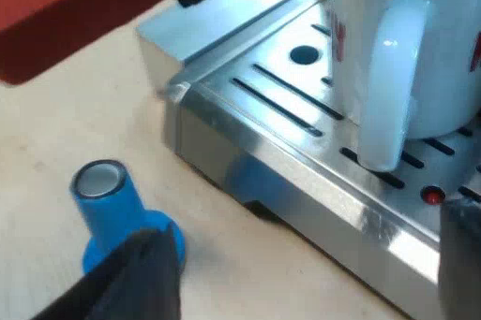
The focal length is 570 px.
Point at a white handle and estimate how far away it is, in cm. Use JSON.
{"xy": [400, 28], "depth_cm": 20.2}
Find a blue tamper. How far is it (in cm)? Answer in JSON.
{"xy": [109, 203], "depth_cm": 24.7}
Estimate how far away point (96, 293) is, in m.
0.090
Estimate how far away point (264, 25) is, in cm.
35.3
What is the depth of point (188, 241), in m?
0.307
